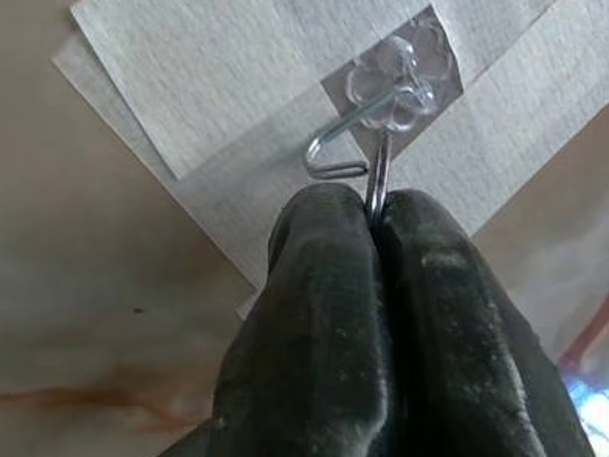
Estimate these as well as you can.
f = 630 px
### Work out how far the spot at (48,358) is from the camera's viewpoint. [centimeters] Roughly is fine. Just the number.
12

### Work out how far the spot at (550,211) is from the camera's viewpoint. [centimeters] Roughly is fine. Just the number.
16

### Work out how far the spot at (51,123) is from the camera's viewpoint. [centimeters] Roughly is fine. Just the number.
10

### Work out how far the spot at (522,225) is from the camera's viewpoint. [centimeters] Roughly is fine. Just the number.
15

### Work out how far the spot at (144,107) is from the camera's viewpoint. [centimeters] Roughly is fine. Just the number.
10

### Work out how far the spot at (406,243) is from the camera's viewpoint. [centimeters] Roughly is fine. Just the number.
8

